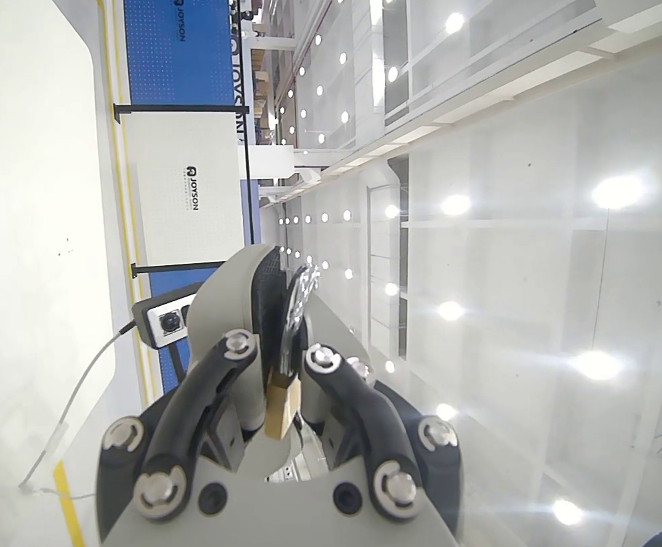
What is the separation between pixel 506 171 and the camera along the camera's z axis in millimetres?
3700

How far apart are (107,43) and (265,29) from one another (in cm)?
711.4

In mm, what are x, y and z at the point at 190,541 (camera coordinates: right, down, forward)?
(-28, 54, 58)

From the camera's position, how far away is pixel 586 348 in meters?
3.07

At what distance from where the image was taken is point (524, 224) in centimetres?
352.2

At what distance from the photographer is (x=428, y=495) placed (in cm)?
7.6

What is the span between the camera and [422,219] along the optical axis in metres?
5.09

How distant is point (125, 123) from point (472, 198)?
377.9 centimetres

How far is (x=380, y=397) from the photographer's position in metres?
0.10

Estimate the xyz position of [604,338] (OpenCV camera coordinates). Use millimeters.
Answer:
(2360, 560, 2926)

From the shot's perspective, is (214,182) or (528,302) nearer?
(214,182)

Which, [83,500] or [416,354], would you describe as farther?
[416,354]

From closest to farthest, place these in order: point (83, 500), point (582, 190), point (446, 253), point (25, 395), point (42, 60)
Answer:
point (25, 395), point (42, 60), point (83, 500), point (582, 190), point (446, 253)

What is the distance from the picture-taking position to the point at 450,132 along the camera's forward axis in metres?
4.25

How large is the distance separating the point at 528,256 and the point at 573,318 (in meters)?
0.73

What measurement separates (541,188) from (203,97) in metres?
3.23

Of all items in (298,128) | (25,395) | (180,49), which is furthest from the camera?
(298,128)

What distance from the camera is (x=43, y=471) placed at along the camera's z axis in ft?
1.00

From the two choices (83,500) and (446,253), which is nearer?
(83,500)

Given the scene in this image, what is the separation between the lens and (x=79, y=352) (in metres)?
0.42

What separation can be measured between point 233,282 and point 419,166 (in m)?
5.30

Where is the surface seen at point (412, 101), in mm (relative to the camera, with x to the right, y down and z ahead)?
(1170, -2463, 4734)

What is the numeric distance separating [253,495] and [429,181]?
16.911 feet
